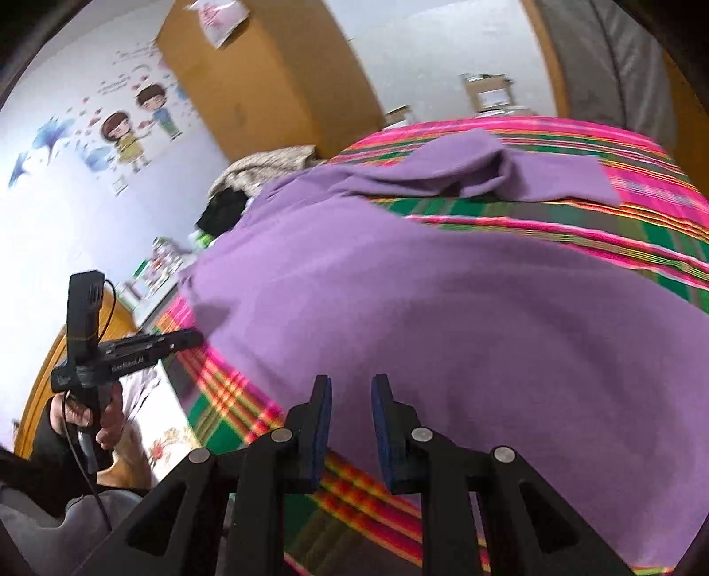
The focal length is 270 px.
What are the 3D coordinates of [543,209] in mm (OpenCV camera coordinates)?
(173, -91, 186)

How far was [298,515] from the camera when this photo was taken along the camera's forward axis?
0.113 meters

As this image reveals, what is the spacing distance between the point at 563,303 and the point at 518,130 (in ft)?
1.414

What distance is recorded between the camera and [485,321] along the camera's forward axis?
5.58 inches

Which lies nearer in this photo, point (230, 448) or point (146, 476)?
point (230, 448)

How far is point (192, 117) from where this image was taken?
1.155m

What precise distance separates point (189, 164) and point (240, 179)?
0.756 meters

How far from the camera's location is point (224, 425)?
0.589 ft

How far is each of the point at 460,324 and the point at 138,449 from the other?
1067mm

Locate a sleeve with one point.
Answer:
(510, 173)

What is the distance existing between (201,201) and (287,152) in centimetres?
83.4

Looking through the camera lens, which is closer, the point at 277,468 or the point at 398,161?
the point at 277,468

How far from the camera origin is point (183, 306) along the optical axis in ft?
1.248

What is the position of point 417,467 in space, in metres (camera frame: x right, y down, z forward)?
(0.020, 0.046, 0.068)

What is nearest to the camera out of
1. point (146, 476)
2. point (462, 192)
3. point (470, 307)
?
point (470, 307)

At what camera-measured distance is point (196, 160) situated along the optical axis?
4.214 feet

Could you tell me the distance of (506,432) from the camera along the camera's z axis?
10.1 cm

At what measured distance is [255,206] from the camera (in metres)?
0.498
